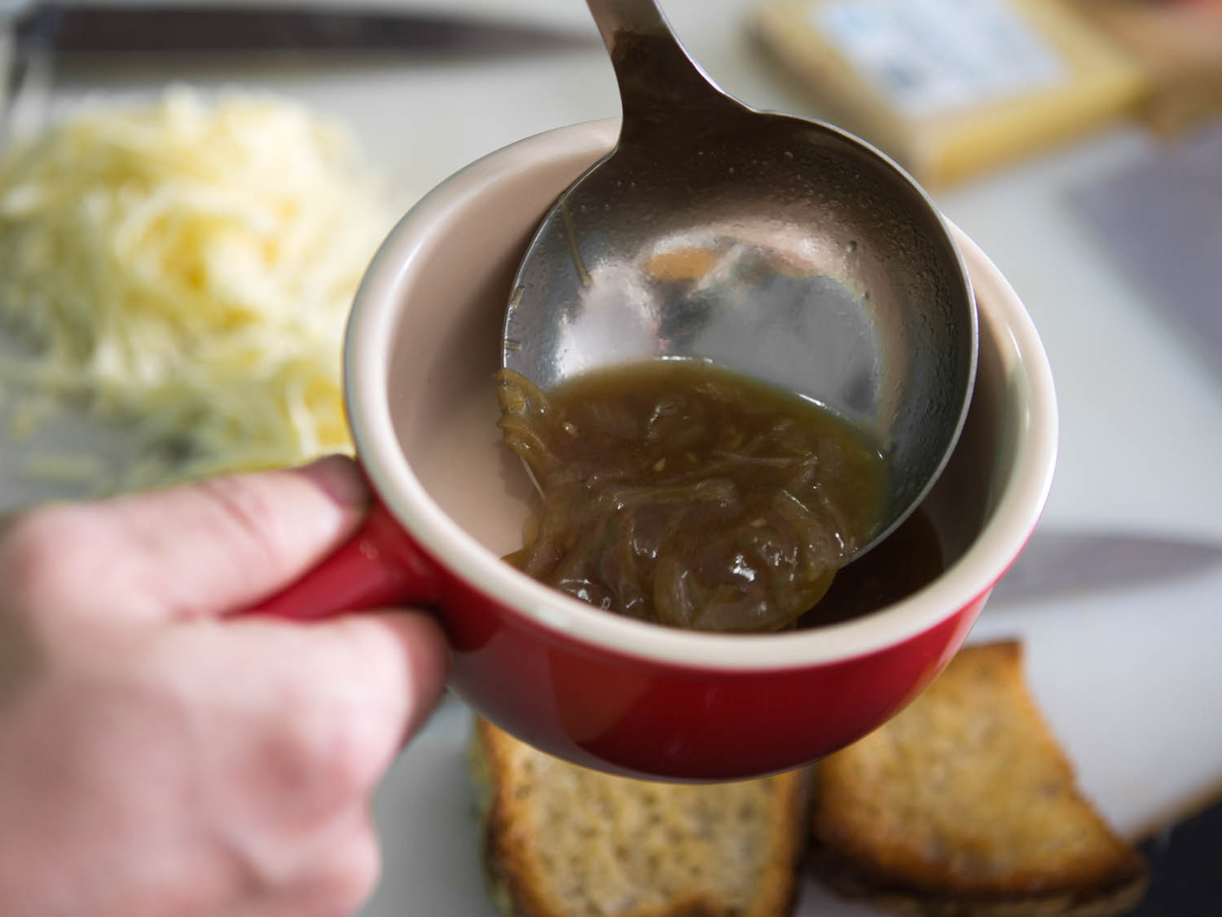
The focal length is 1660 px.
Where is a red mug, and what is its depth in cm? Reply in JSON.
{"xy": [591, 647], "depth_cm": 26.6}
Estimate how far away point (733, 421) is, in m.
0.352
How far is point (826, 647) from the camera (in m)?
0.266
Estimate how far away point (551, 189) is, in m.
0.342
